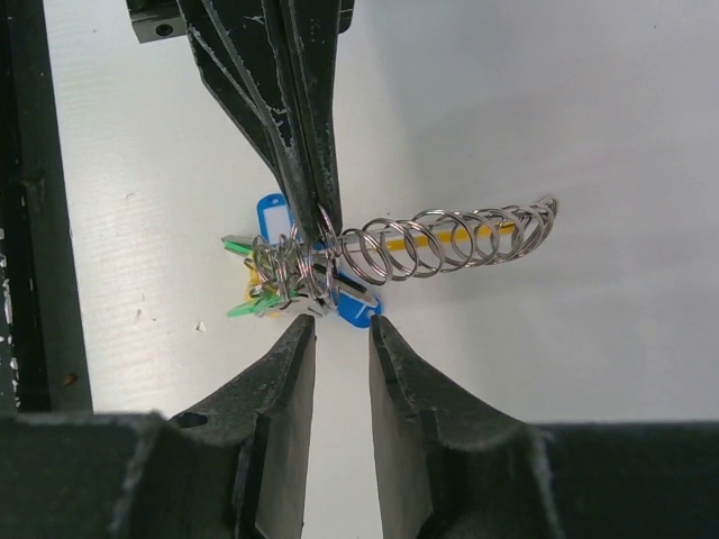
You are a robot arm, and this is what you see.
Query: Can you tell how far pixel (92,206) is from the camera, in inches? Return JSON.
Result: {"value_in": 11.8}
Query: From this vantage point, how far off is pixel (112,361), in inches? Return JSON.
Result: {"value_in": 11.2}
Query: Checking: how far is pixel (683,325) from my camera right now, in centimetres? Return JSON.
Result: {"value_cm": 30.6}
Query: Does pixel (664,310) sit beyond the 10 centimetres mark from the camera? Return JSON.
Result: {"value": true}
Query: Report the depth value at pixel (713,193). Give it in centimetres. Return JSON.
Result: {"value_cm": 32.1}
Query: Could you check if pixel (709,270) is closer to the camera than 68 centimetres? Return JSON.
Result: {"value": true}
